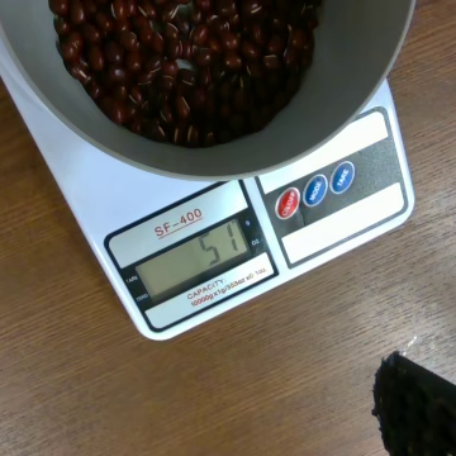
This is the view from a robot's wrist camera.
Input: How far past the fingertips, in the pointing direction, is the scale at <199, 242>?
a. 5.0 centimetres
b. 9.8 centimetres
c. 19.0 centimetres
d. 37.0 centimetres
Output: b
